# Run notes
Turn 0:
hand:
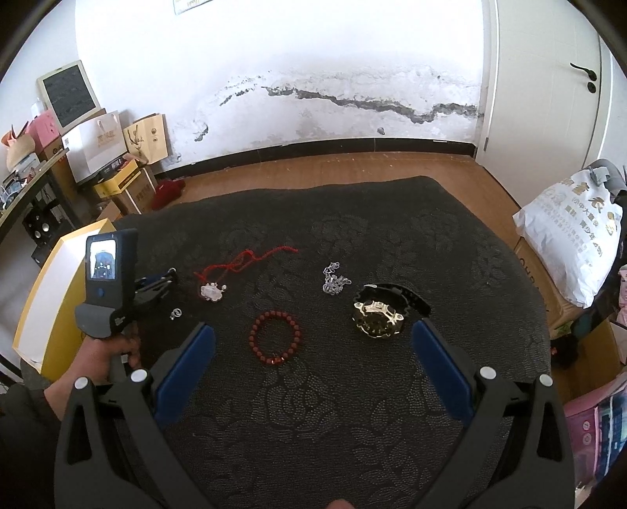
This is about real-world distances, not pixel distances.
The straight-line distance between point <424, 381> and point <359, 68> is 154.4 cm.
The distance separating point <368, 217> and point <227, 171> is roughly 146.3 cm.
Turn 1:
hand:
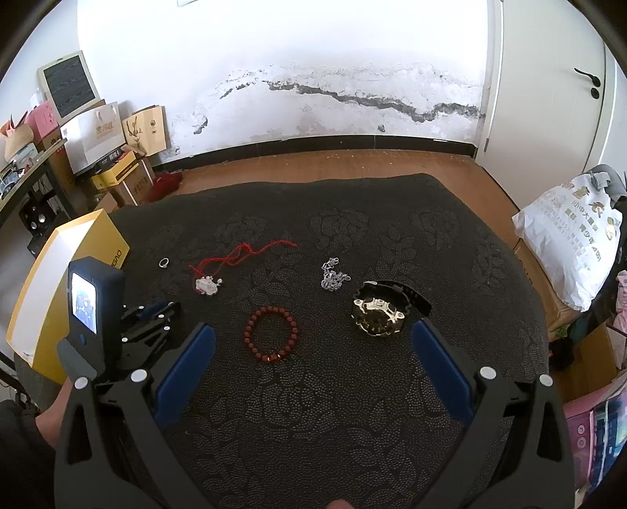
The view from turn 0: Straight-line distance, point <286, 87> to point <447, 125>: 111.4 cm.
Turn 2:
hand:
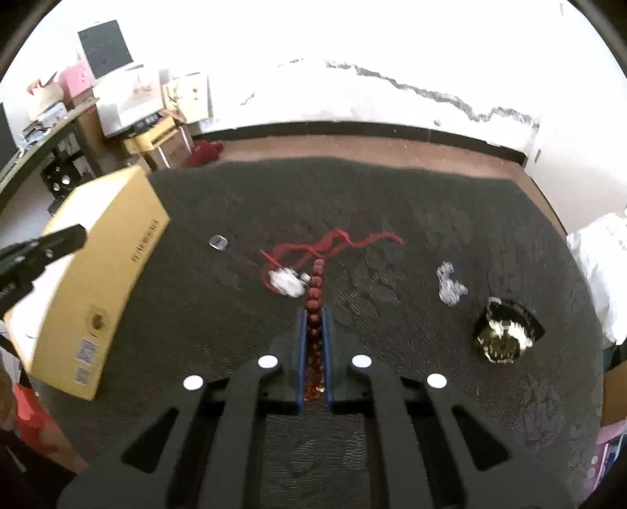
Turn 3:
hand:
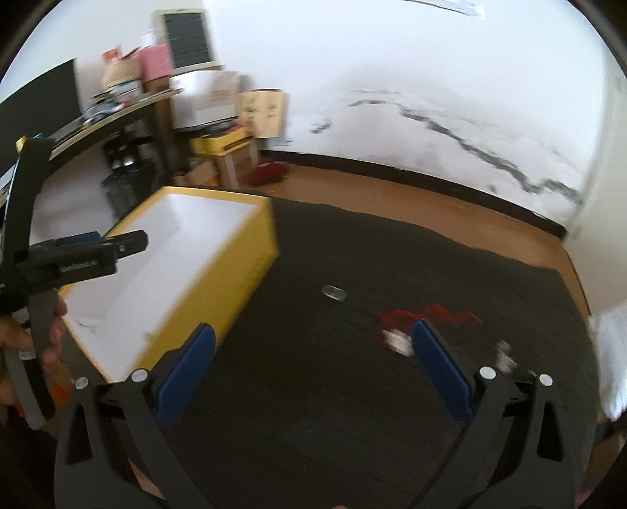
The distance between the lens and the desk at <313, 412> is 22.6 cm.
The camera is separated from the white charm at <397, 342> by 27.6 cm.
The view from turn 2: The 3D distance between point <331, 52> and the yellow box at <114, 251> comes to 142.0 cm.
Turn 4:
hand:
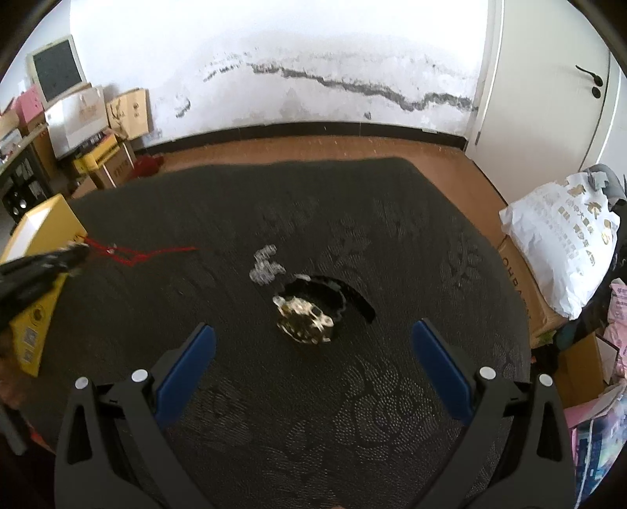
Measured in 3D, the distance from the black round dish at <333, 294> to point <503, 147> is 149.2 cm.
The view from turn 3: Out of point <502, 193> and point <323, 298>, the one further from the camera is point <502, 193>.
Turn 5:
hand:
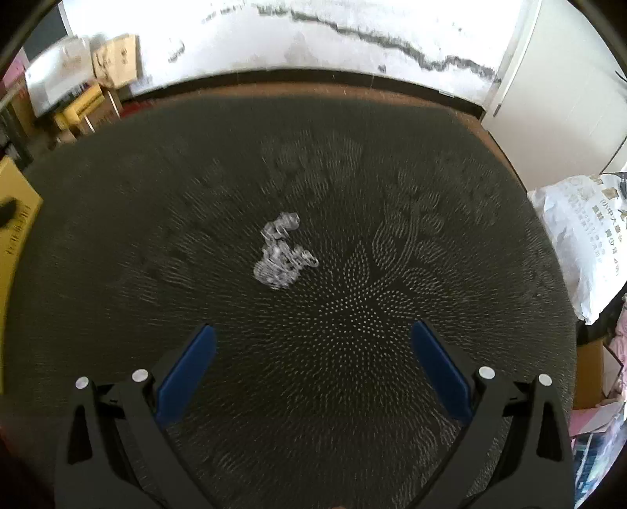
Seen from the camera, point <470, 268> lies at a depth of 15.1 cm.
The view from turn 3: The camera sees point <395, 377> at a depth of 25.0 cm.
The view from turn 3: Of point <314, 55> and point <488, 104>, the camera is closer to point <488, 104>.
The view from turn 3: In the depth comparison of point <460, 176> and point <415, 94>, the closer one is point <415, 94>.
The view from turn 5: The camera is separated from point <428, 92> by 110.4 cm.
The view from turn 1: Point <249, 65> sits 106.0 cm from the camera.
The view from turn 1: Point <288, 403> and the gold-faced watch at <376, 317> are 12.7 cm apart.
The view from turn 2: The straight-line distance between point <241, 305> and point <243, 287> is 2.2 cm.
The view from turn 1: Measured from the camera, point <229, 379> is 22.7 cm away.
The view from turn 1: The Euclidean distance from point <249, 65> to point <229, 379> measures 155.6 cm.
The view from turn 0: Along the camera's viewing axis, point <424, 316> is 25.4 cm out.
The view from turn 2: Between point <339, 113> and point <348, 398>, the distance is 155.7 cm.
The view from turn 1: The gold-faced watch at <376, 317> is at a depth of 23.5 cm.
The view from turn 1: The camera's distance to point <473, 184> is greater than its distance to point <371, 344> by 97.0 cm.
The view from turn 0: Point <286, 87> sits 119.2 cm from the camera.
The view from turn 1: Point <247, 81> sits 113.8 cm from the camera.
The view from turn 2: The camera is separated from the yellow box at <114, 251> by 22.1 cm.
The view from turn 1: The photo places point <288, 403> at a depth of 20.9 cm.
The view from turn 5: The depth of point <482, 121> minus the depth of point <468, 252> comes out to 97.0 cm.
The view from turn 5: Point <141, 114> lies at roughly 24.0 cm from the camera.
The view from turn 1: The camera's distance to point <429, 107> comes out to 123.4 cm.
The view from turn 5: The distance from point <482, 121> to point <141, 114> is 179.0 cm.
